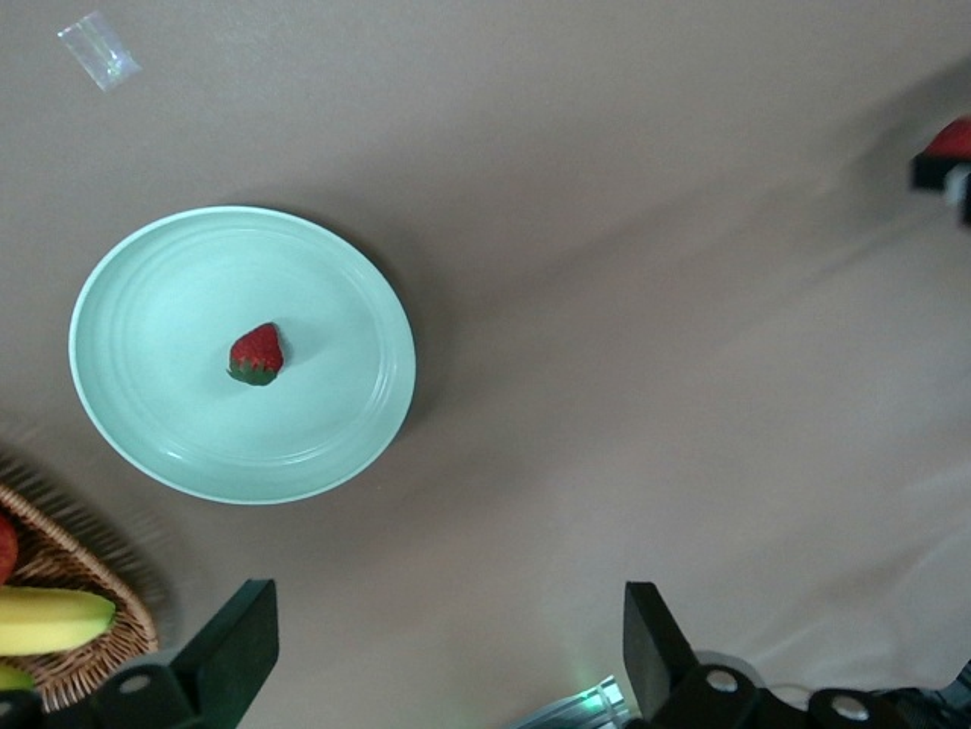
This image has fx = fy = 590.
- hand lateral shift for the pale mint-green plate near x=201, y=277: left 16.4 centimeters
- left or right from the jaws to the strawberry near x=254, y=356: left
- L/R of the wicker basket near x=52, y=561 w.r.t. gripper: left
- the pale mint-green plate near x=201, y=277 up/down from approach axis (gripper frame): up 10.2 centimeters
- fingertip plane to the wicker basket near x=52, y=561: 22.5 centimeters
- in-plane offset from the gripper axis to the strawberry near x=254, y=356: left 13.2 centimeters, then up 5.5 centimeters
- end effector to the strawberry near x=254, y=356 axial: 19.2 centimeters
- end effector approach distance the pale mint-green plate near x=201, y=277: 19.7 centimeters
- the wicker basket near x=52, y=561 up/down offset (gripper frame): down 8.7 centimeters
